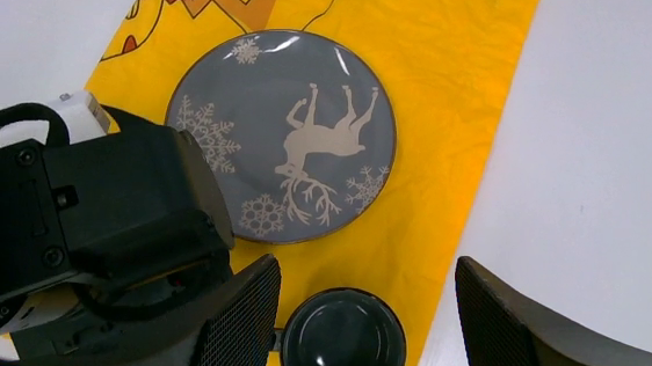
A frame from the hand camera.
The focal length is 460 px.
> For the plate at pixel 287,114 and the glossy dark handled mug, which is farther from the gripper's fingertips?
the plate
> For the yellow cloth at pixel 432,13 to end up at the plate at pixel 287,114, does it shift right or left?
left
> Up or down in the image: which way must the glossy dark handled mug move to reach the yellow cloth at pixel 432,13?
up
